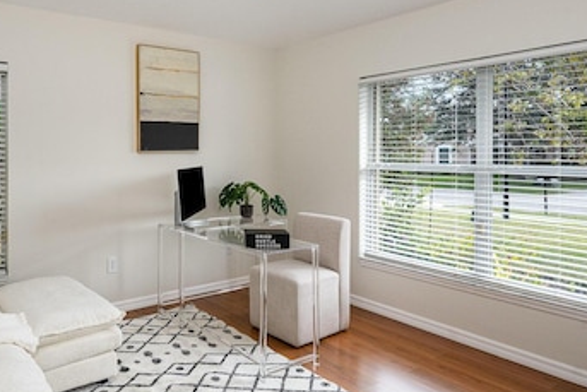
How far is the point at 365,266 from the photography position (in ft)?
13.9

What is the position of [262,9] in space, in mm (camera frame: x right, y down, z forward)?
(-257, -1452, 3420)

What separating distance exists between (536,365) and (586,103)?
165 centimetres

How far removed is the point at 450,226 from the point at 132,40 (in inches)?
116

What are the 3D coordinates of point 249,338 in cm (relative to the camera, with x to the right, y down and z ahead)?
(-36, 102, 339)

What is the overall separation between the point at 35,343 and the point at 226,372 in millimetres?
1224

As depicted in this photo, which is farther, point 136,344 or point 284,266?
point 284,266

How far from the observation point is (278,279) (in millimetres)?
3385

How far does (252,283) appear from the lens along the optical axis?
3598mm

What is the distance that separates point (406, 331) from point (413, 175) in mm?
1200

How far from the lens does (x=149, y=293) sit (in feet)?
12.9

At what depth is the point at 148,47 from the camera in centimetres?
365

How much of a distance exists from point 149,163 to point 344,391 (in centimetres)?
231

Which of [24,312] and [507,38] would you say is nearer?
[24,312]

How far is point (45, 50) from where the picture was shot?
309cm

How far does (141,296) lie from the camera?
12.7ft

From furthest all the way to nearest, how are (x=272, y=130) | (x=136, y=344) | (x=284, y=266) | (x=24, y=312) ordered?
1. (x=272, y=130)
2. (x=284, y=266)
3. (x=136, y=344)
4. (x=24, y=312)

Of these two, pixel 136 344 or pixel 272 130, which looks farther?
pixel 272 130

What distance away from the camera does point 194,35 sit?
158 inches

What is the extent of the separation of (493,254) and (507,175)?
0.55 metres

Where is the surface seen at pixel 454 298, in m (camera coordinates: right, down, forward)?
(1.10, 0.72, 3.72)

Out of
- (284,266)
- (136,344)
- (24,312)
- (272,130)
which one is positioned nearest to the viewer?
(24,312)

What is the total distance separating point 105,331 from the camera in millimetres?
2490
